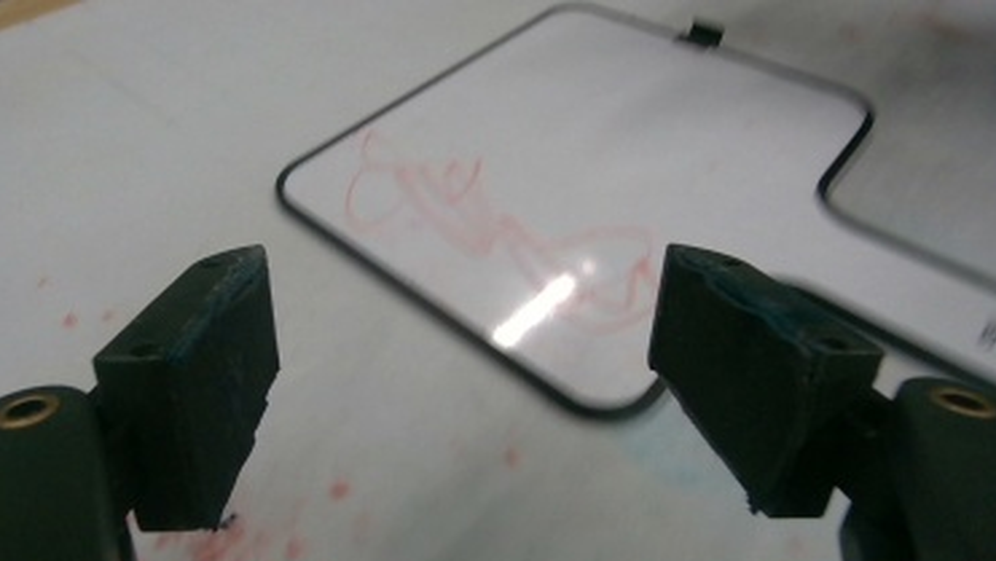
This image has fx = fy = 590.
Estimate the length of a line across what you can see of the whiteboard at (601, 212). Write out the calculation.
Physical size ≈ 22.5 cm
Opposite edges: (349, 130), (982, 336)
Apparent size = √((982 − 349)² + (336 − 130)²) = 666 px
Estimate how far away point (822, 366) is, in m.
0.073
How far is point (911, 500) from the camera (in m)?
0.062
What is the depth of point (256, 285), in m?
0.101
